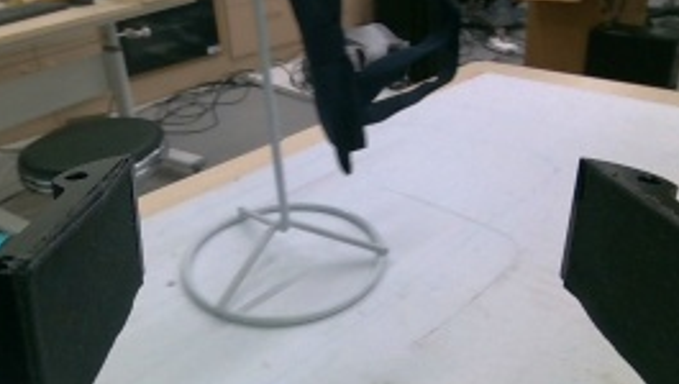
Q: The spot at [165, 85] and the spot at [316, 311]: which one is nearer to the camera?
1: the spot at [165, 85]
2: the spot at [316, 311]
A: 2
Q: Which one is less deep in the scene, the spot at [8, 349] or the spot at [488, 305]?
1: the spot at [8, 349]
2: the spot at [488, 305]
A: 1
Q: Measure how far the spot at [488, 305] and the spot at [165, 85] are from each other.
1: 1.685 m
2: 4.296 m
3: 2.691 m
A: 3
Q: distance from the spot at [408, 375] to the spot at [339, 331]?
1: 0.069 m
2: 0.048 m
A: 2
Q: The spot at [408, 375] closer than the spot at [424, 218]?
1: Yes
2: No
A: 1
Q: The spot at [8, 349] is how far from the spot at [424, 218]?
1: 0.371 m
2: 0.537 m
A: 1
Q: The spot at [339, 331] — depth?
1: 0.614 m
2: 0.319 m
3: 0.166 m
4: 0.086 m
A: 2
